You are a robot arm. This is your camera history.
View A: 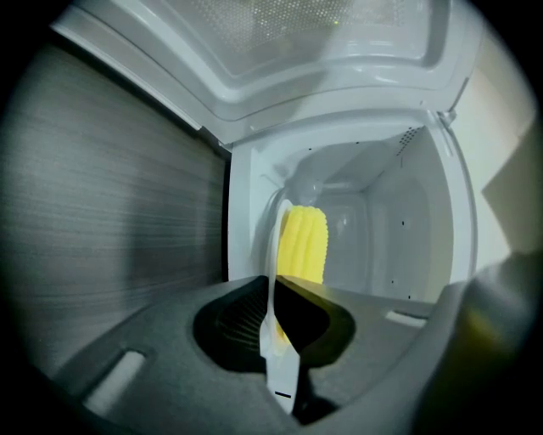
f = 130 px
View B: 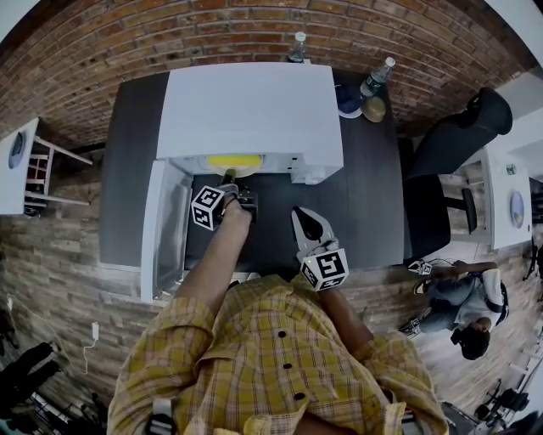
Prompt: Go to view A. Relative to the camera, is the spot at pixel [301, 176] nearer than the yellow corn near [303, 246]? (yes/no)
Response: No.

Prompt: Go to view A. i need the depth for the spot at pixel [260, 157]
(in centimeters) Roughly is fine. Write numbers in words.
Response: Fourteen centimetres.

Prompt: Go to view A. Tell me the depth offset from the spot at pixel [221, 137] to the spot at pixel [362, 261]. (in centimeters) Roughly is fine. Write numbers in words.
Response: Fifteen centimetres.

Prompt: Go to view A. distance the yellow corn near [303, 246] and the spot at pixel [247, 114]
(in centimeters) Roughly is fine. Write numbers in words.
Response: Thirteen centimetres.

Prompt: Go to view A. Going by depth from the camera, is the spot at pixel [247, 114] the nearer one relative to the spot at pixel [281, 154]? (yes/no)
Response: Yes.

